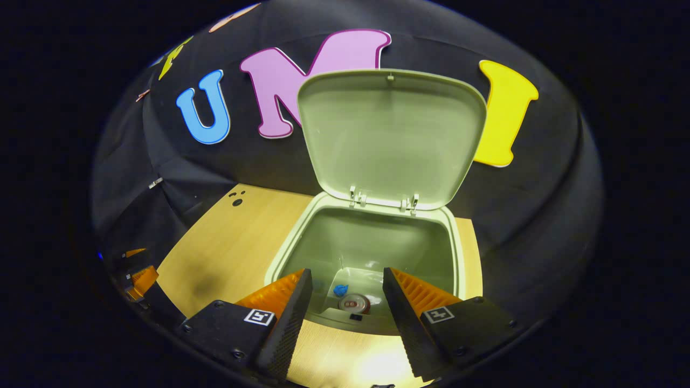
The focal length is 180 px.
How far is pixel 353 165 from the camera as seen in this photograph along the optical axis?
212 millimetres

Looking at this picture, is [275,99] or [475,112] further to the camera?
[275,99]

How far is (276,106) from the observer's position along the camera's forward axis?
34.1 cm

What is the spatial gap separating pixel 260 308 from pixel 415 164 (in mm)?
206

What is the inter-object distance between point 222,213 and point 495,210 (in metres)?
1.063

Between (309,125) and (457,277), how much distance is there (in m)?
0.243

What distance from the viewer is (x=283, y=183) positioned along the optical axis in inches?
25.93

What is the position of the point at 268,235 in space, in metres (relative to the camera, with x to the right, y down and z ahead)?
(-0.258, 0.134, 0.537)

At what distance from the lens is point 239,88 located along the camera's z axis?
0.985 feet

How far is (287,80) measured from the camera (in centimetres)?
27.8

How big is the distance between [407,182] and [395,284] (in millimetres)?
140

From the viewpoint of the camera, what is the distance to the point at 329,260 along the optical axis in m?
0.343

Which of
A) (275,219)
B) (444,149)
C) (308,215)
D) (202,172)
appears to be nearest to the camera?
(444,149)

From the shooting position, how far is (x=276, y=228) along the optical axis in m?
0.563

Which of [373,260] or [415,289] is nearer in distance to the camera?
[415,289]

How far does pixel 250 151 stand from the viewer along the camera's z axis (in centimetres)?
51.2

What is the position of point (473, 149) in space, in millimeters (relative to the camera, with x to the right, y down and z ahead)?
(130, -59, 138)

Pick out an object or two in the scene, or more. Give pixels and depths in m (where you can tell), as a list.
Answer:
- garbage bin [462,253]
- small blue scrap [340,290]: 0.339 m
